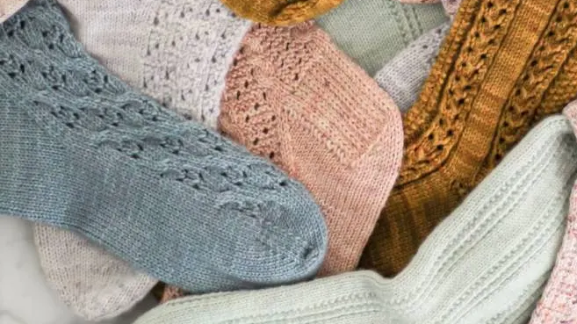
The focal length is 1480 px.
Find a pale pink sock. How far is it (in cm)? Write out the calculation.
Location: (316, 127)
Edge pixels: (257, 25), (374, 225)
Apparent size = sqrt((374 - 257)^2 + (225 - 25)^2) = 232 px
Real size: about 12.4 cm
Distance from the camera = focal length * real size / apparent size = 1480 * 12.4 / 232 = 79.1 cm
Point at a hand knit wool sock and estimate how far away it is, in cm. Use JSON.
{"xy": [139, 46], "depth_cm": 80.1}
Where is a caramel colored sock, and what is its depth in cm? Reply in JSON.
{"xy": [508, 54], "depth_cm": 78.6}
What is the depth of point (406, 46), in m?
0.82
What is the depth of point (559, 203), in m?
0.77
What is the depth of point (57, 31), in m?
0.80
